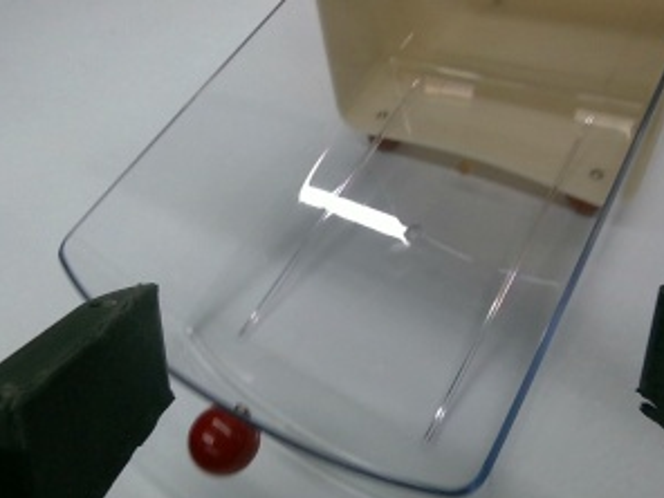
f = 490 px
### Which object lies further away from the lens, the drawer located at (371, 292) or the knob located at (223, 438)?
The drawer.

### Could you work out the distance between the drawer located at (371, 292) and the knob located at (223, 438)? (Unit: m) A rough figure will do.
About 0.08 meters.

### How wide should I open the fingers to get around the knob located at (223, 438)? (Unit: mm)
About 17 millimeters.

